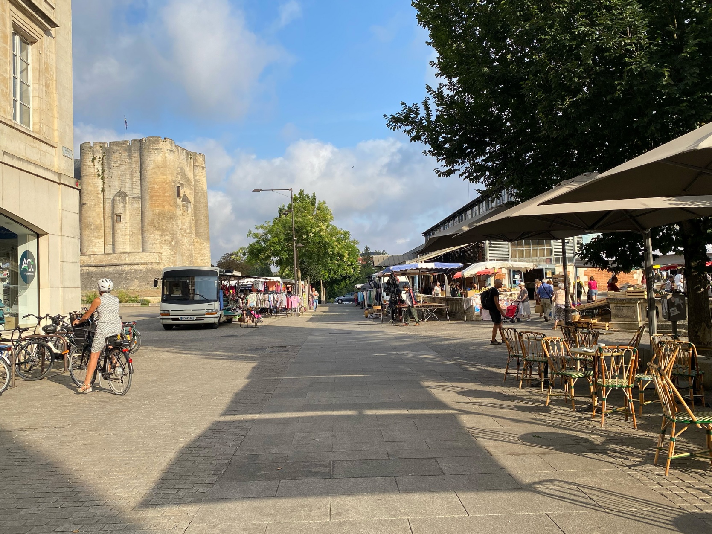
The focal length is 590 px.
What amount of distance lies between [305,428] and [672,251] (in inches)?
266

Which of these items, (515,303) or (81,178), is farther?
(81,178)

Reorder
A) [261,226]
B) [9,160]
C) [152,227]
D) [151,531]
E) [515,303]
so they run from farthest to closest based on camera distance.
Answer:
[152,227]
[261,226]
[515,303]
[9,160]
[151,531]

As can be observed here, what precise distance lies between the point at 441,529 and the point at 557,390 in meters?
5.12

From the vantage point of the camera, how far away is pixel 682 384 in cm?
748

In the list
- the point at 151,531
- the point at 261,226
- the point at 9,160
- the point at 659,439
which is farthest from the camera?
the point at 261,226

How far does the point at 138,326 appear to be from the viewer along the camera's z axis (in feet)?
86.1

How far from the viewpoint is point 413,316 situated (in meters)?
25.0

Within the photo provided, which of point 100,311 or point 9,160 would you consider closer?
point 100,311

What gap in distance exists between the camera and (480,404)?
24.3ft

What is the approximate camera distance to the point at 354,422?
663 centimetres

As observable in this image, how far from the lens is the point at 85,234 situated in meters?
64.9

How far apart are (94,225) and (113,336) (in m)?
61.2

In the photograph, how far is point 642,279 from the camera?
29.9 m

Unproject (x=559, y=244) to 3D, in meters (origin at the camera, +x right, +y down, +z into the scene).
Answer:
(13.77, -1.52, 39.97)

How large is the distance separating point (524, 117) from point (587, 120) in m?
1.31

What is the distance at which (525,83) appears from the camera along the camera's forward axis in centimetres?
819

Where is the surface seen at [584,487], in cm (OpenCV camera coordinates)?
(169, 162, 438)

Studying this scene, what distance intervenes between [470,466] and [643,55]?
5449 millimetres

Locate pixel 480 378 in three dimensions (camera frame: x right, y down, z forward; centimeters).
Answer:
(197, 177, 938)

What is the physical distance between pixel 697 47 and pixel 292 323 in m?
22.8

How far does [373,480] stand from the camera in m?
4.65

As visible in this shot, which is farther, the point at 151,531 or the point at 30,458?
the point at 30,458
